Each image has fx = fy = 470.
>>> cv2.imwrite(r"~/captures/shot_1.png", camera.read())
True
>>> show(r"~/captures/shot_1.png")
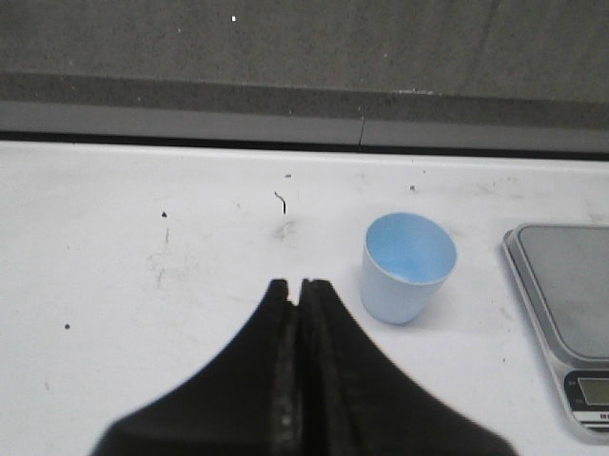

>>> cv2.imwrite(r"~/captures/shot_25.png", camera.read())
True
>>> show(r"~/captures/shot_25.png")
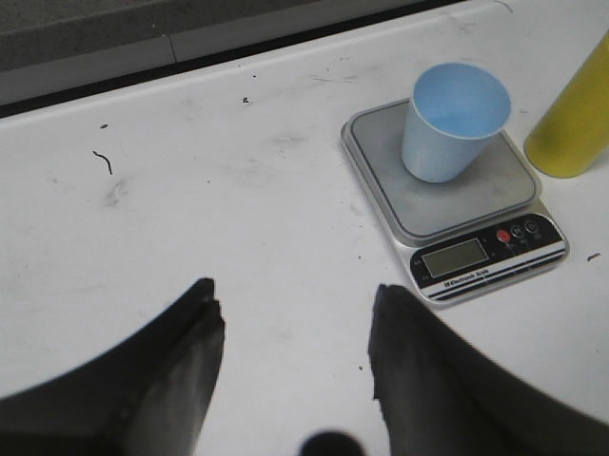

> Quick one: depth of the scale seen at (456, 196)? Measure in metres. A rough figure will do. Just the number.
0.41
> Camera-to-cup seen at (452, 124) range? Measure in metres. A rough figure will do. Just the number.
0.40
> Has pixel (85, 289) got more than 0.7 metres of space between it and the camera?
No
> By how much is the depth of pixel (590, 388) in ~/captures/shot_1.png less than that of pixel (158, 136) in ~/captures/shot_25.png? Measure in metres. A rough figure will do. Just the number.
0.11
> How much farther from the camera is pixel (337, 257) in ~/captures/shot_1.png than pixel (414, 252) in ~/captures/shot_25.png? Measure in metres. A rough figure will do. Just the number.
0.07
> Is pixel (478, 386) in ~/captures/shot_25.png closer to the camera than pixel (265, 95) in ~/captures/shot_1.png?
Yes
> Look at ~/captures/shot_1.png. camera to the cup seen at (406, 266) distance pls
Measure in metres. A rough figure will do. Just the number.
0.45
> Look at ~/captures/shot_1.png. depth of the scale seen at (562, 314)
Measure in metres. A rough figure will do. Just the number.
0.40
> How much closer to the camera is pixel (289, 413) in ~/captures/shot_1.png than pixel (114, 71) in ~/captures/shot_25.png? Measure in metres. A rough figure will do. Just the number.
0.43
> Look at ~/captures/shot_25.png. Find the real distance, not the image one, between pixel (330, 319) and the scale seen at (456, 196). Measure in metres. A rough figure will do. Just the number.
0.15
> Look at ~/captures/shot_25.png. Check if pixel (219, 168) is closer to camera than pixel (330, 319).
No
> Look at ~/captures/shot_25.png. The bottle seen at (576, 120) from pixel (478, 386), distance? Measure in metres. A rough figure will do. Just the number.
0.41
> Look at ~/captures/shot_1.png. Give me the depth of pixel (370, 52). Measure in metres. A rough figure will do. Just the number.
0.57
